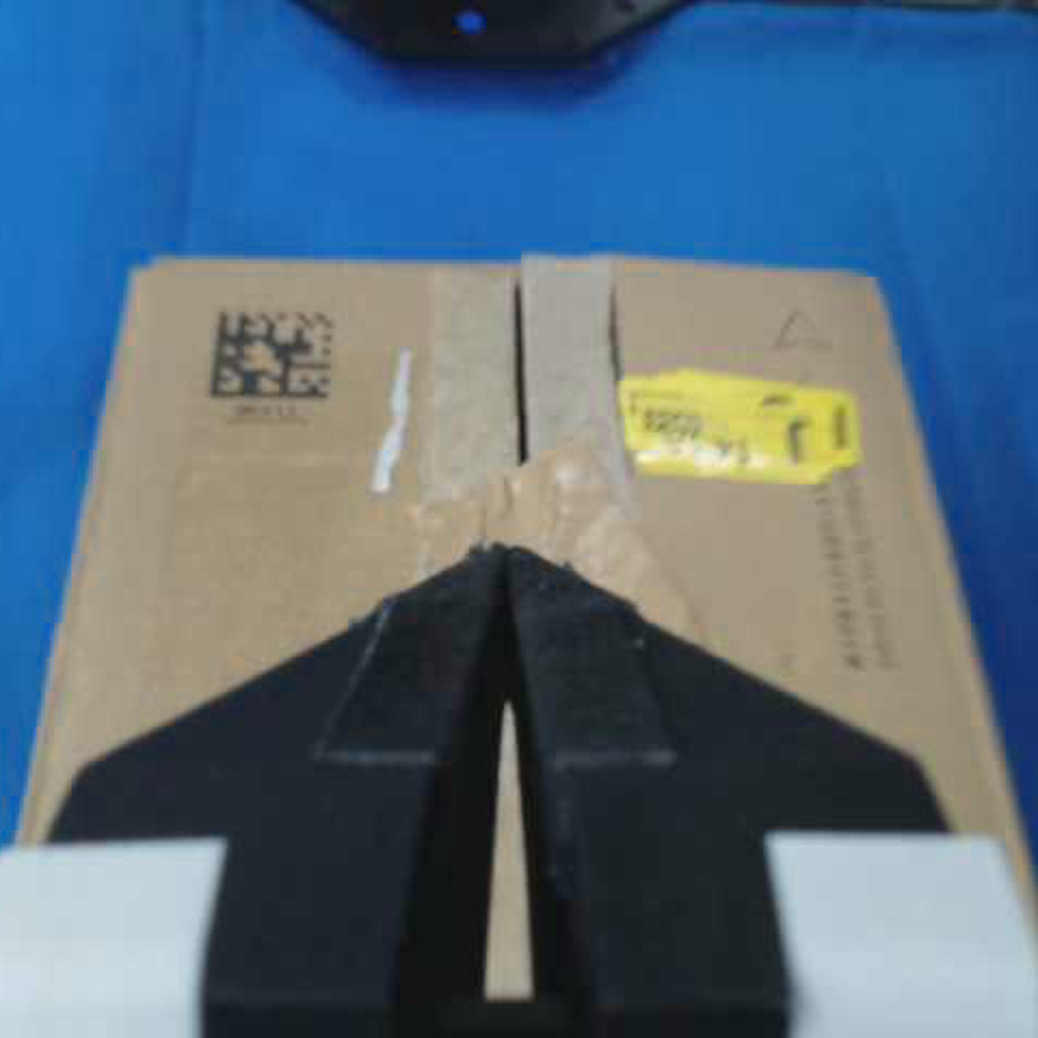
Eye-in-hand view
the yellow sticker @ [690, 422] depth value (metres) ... 0.353
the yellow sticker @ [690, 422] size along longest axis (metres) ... 0.061
